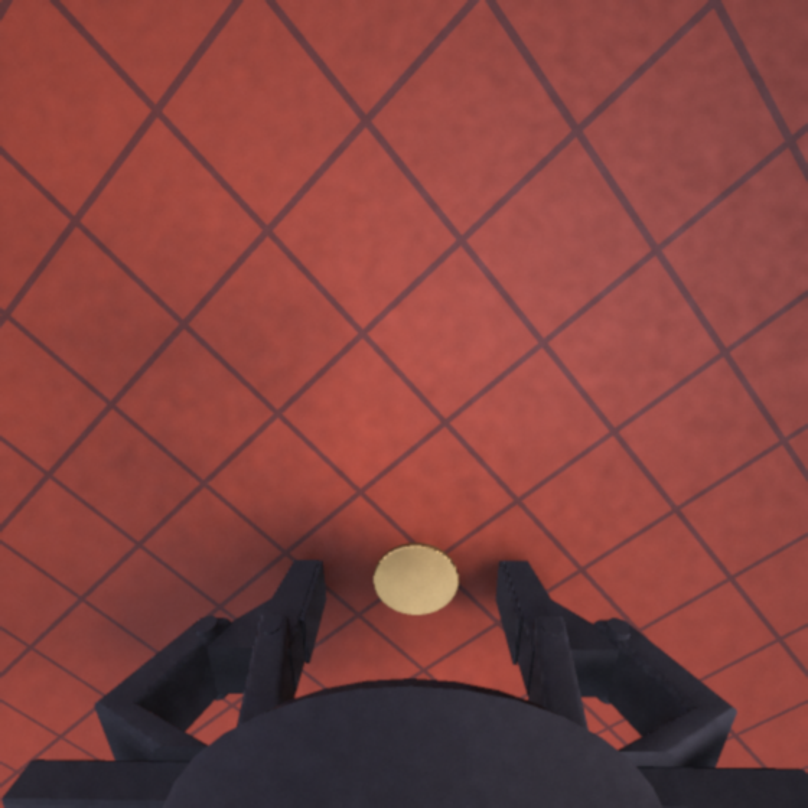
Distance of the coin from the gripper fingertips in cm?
0.2 cm
